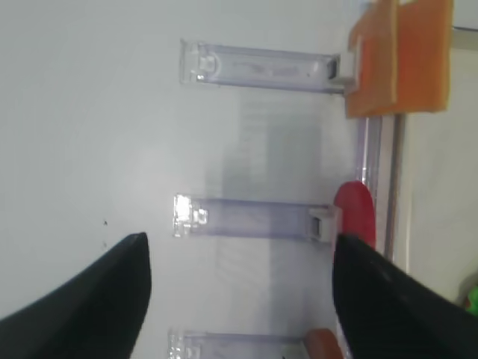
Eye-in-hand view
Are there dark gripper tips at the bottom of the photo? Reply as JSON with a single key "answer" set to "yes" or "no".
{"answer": "yes"}
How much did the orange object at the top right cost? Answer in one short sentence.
The photo doesn't show what it cost, so I can't tell.
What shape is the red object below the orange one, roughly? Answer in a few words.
A rounded oval
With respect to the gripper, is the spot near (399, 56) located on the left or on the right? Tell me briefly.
right
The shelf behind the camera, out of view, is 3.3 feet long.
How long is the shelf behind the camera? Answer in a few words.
3.3 feet
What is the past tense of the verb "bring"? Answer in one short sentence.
The past tense of "bring" is "brought".
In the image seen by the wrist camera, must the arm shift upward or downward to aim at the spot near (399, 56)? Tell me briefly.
Up, as the camera sees it.
